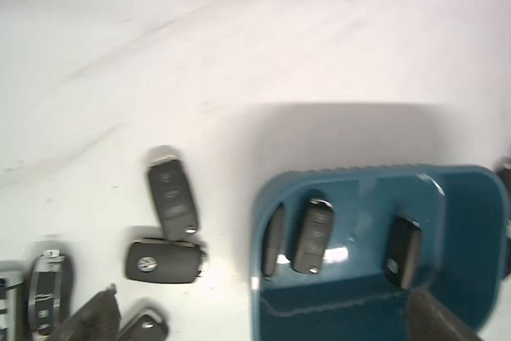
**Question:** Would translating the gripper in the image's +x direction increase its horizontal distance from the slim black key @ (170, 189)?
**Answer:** Yep

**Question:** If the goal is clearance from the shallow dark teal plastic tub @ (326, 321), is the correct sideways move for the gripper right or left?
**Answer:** Left

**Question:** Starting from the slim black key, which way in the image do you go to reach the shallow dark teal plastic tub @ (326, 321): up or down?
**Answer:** Down

